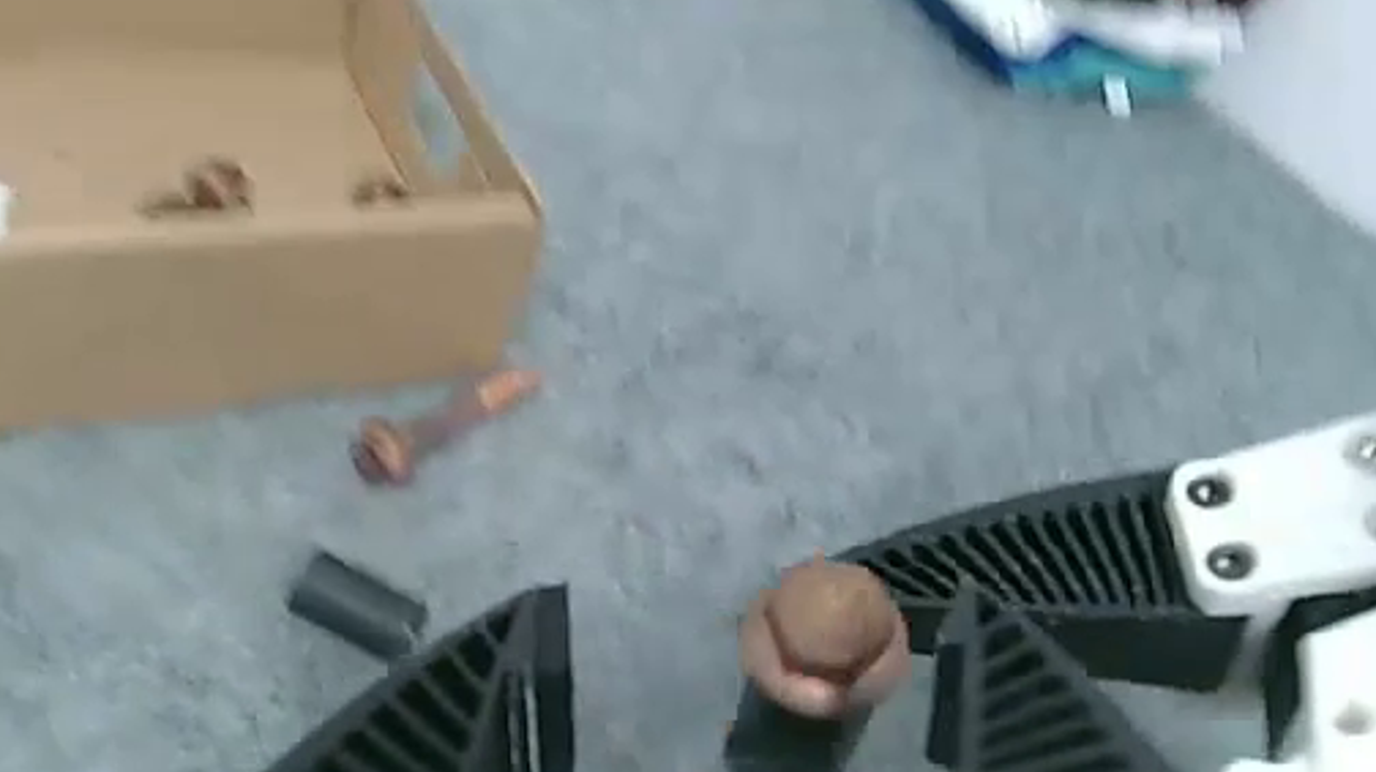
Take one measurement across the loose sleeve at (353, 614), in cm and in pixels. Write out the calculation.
Actual size ≈ 1.5 cm
Endpoints: (341, 637), (374, 577)
Size in the image = sqrt((374 - 341)^2 + (637 - 577)^2) = 68 px
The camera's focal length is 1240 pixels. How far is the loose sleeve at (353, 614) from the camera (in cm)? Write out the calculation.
Depth = focal length * actual size / size in the image = 1240 * 1.5 / 68 = 27.4 cm
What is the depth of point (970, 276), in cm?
48.4
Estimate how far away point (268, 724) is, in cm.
27.1
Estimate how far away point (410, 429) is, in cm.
32.9
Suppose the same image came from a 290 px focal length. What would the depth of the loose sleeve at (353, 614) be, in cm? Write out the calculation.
Depth = focal length * actual size / size in the image = 290 * 1.5 / 68 = 6.4 cm
